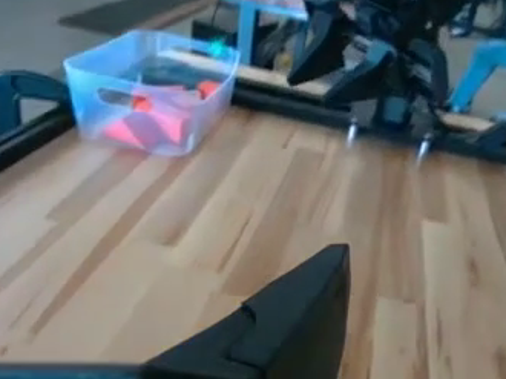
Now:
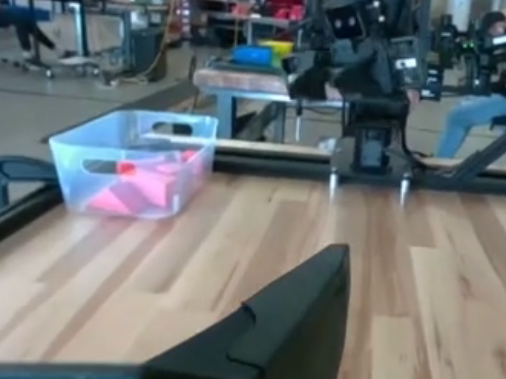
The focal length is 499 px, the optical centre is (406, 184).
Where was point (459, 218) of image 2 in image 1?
[475, 191]
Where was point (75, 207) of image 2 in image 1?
[88, 135]
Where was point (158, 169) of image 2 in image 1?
[175, 103]
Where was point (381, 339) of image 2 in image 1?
[383, 326]
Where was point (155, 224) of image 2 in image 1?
[168, 162]
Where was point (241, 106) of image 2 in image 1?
[264, 16]
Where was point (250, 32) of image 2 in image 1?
out of view
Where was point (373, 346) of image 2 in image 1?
[375, 332]
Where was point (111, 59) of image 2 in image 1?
out of view
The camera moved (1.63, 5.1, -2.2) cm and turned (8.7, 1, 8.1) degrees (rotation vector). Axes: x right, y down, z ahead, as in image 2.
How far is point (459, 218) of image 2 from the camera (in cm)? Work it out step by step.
Match in image 1: (475, 191)
Lens distortion: small
Without the rotation = (475, 191) rotated by (-8.7, -1, -8.1) degrees = (473, 258)
Parallax in y = 258 − 218 = 40 px
Pixels from centre = 258 − 184 = 74 px
Depth = (focal length × move down − pixels from centre × move ahead) / parallax = (499 × 5.1 − 74 × (-2.2)) / 40 = (2544.9 − (-162.8)) / 40 = 2707.7 / 40 = 67.7 cm
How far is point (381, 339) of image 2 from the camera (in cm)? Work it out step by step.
Match in image 1: (383, 326)
Lens distortion: small
Without the rotation = (383, 326) rotated by (-8.7, -1, -8.1) degrees = (400, 415)
Parallax in y = 415 − 339 = 76 px
Pixels from centre = 415 − 184 = 231 px
Depth = (focal length × move down − pixels from centre × move ahead) / parallax = (499 × 5.1 − 231 × (-2.2)) / 76 = (2544.9 − (-508.2)) / 76 = 3053.1 / 76 = 40.2 cm
